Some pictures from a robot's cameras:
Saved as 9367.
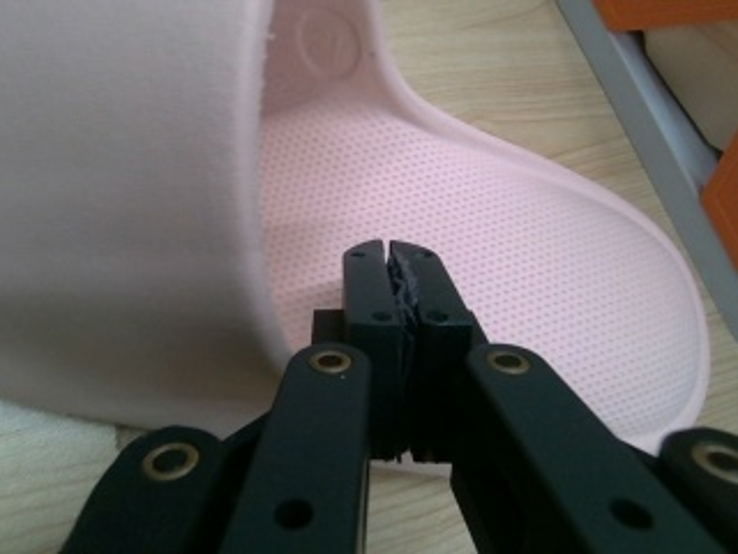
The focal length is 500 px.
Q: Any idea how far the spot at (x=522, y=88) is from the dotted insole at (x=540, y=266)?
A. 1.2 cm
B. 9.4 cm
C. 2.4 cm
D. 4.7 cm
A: B. 9.4 cm
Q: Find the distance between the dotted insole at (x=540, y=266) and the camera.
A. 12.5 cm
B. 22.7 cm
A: A. 12.5 cm
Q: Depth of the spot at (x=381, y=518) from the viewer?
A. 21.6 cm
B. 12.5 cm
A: B. 12.5 cm
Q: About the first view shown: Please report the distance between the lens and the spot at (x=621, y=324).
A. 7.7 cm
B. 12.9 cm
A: B. 12.9 cm
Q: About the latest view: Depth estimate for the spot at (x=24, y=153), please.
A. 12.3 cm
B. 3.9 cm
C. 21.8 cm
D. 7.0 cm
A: D. 7.0 cm
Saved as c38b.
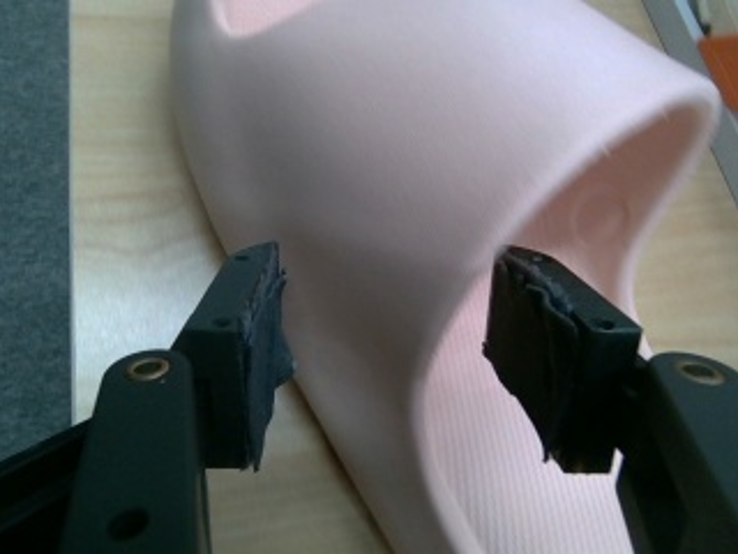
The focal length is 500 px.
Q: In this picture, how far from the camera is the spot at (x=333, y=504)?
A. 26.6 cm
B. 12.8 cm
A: B. 12.8 cm
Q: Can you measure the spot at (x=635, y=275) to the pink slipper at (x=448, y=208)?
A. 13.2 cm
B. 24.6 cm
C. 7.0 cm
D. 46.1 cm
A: A. 13.2 cm
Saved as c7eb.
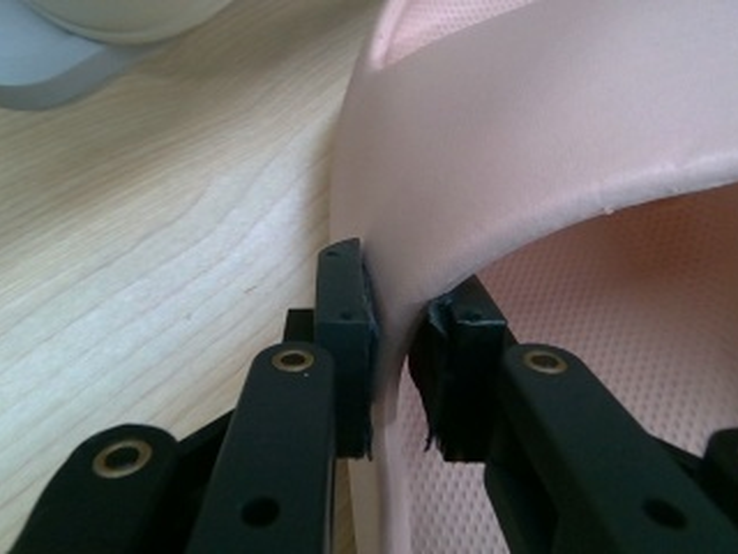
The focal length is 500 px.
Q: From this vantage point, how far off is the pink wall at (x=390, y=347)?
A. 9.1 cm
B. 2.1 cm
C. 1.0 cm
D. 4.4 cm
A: A. 9.1 cm
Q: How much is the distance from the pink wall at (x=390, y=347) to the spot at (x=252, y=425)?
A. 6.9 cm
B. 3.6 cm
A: B. 3.6 cm
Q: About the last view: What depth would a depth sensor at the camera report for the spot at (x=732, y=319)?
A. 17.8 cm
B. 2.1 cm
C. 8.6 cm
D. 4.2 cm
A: A. 17.8 cm
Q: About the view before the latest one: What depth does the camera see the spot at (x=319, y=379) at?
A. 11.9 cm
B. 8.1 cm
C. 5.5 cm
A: A. 11.9 cm
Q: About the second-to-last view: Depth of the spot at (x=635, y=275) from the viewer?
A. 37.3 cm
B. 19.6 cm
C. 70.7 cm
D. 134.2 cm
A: B. 19.6 cm
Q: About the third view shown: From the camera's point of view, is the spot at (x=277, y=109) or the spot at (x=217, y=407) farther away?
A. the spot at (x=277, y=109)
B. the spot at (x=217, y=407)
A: A. the spot at (x=277, y=109)
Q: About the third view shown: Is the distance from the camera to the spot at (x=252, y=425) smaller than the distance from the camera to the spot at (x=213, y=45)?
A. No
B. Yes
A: B. Yes
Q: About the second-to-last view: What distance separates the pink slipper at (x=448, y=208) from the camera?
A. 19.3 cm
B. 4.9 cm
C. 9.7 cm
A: C. 9.7 cm
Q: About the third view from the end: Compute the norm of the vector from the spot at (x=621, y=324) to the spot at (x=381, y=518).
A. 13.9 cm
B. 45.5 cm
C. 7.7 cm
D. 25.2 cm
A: C. 7.7 cm
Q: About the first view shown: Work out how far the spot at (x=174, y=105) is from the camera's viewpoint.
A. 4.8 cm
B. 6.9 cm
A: B. 6.9 cm
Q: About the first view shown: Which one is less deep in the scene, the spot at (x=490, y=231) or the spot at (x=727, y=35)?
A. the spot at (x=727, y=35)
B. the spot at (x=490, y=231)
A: B. the spot at (x=490, y=231)
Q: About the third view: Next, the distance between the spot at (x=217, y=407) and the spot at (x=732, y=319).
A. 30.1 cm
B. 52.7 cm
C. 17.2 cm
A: C. 17.2 cm
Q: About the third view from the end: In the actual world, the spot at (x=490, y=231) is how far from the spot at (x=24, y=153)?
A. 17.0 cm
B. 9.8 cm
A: B. 9.8 cm
